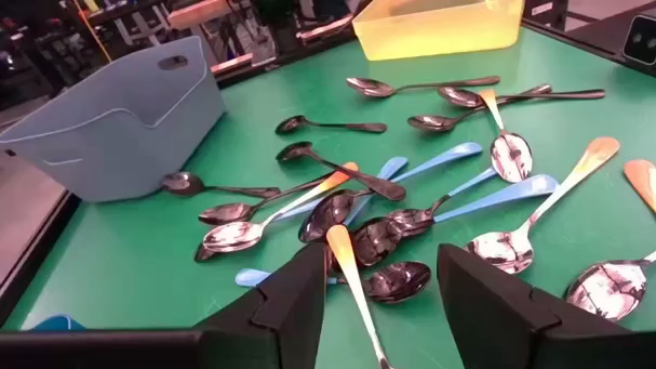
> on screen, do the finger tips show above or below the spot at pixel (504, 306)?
Above
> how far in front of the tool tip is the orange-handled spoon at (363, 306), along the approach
~4.3in
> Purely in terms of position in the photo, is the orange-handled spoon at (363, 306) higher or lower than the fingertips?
Lower
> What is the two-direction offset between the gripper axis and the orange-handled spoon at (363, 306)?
Left by 0.0in, down by 3.9in
